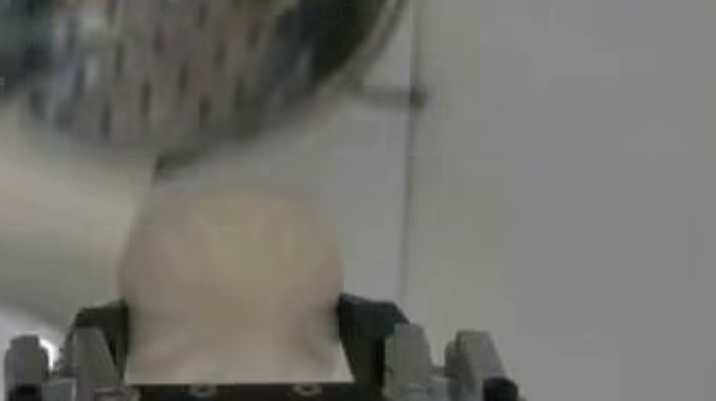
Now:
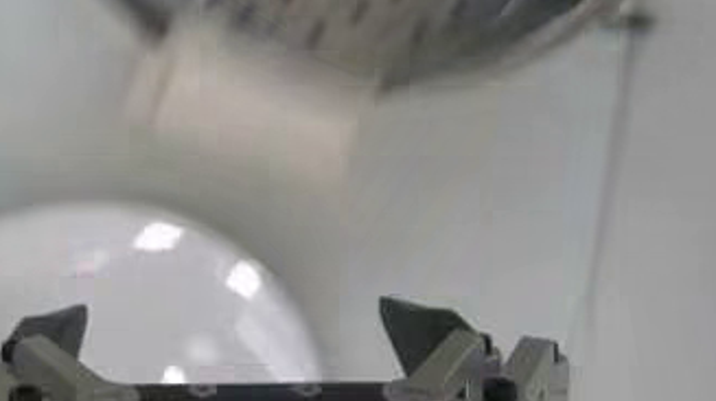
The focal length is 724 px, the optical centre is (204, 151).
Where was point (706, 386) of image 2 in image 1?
out of view
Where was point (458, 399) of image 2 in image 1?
on the gripper
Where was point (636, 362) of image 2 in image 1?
out of view
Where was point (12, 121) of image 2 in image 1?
out of view
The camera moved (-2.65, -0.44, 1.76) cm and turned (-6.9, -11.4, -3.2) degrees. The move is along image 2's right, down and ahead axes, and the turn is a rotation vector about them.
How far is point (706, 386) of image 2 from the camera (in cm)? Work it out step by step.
In image 1: out of view, so can't triangulate
Estimated depth ~ 51.3 cm
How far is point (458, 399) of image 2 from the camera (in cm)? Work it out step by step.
In image 1: it moves with the camera, so can't triangulate
Estimated depth ~ 16.0 cm
